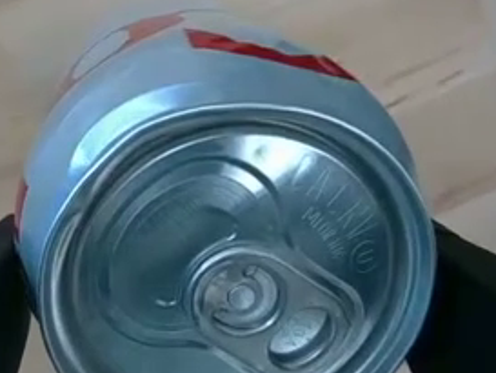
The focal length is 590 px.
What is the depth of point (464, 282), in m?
0.08
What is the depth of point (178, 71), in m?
0.08
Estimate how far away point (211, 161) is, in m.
0.08
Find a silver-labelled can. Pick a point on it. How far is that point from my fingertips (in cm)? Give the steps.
Where the fingertips would meet: at (223, 253), depth ≈ 10.9 cm
Silver-labelled can: at (228, 248), depth ≈ 8.2 cm
Forward = object depth - fingertip depth = 8.2 - 10.9 = -2.7 cm
Right of the fingertips ≈ -0.2 cm
Down from the fingertips ≈ -0.5 cm
Distance = √(forward² + right² + down²) = √((-2.7)² + (-0.2)² + (-0.5)²) = 2.8 cm
